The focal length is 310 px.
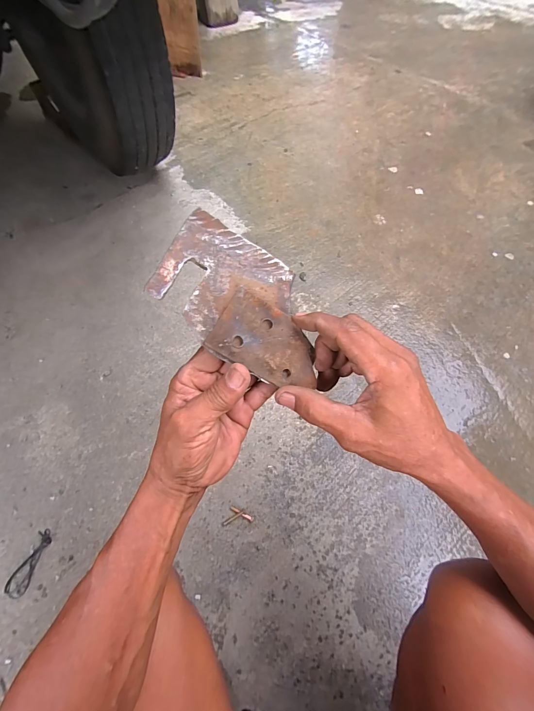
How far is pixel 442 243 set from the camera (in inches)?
40.45

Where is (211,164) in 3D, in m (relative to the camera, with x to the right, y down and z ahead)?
(-0.238, -0.819, 1.339)

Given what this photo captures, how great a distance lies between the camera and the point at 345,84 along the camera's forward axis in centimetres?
172.1

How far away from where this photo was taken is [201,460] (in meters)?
0.244

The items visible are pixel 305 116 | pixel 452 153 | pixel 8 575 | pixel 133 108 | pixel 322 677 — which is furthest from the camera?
pixel 305 116

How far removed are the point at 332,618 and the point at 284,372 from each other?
0.555m

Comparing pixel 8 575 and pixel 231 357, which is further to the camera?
pixel 8 575

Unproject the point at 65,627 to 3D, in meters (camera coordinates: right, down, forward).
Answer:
(-0.151, 0.204, 0.235)

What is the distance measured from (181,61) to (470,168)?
176.4 centimetres

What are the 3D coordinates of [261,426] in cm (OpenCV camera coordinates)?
(-1.3, 16.6, 73.0)

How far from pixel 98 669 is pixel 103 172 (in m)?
1.550

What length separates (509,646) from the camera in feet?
0.813

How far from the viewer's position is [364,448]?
224 mm

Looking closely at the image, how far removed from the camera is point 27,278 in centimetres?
102.6

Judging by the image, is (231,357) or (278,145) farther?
(278,145)

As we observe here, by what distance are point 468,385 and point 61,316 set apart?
3.727 feet

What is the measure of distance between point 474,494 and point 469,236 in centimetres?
108.0

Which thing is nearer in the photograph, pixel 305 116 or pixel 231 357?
pixel 231 357

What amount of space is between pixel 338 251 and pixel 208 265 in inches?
33.37

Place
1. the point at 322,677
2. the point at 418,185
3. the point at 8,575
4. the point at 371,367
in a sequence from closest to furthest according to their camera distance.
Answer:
the point at 371,367 → the point at 322,677 → the point at 8,575 → the point at 418,185

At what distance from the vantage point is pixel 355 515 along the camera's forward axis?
0.637 m

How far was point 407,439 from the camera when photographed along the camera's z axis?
220 millimetres

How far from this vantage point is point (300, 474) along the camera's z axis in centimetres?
67.8
